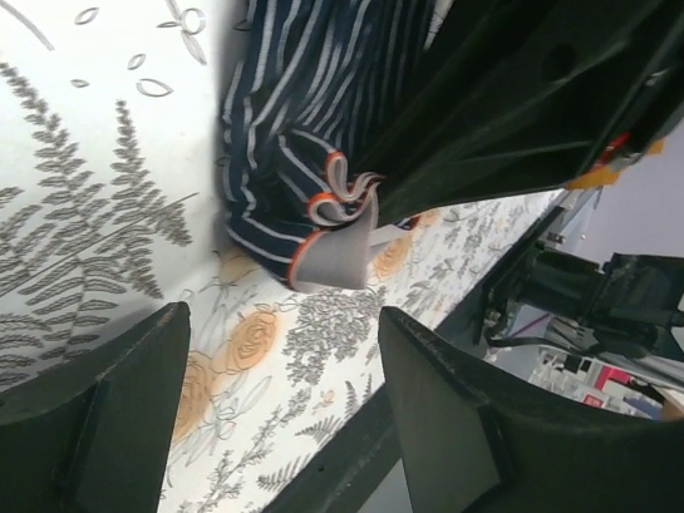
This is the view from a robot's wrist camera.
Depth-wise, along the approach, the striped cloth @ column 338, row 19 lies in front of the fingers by 6.6 cm.
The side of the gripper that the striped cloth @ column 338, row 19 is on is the right.
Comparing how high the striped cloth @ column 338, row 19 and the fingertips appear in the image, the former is higher.
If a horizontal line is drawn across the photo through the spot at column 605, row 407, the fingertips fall above it.
